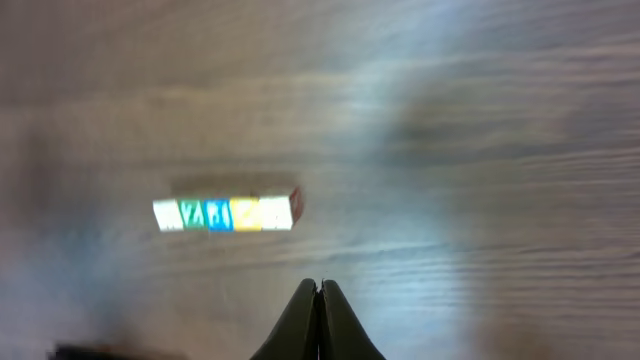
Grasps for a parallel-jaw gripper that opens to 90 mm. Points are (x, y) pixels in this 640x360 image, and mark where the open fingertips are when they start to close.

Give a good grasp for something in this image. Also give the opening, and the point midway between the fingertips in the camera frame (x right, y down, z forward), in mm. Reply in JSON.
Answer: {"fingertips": [[222, 178], [230, 233]], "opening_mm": 63, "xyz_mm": [-95, 29, 342]}

